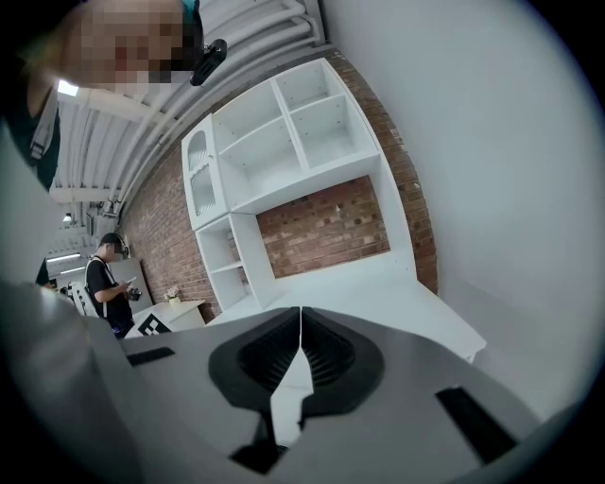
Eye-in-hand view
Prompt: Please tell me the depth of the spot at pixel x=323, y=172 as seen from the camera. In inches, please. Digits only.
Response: 19.9

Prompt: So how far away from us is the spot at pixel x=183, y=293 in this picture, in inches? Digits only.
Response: 49.4

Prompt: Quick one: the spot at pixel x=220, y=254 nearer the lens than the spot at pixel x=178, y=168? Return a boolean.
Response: true

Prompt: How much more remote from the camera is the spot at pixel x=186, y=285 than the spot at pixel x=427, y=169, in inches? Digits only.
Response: 26.1

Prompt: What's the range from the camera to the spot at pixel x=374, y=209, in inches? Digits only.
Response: 29.5

